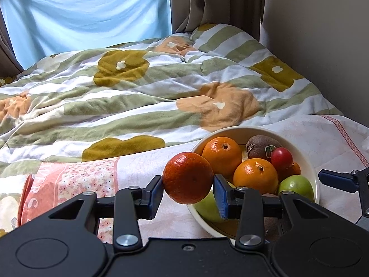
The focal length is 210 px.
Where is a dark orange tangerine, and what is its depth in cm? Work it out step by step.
Pixel: (188, 177)
Endpoints: (176, 202), (199, 154)
Size in pixels = sqrt((199 - 176)^2 + (202 - 154)^2) = 53 px
Physical size: about 3.7 cm
Depth = focal length * physical size / size in pixels = 210 * 3.7 / 53 = 14.7 cm
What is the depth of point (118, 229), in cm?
6.7
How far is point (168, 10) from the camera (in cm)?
122.1
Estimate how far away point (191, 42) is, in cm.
111.2
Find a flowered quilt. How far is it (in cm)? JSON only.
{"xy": [136, 100], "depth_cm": 72.5}
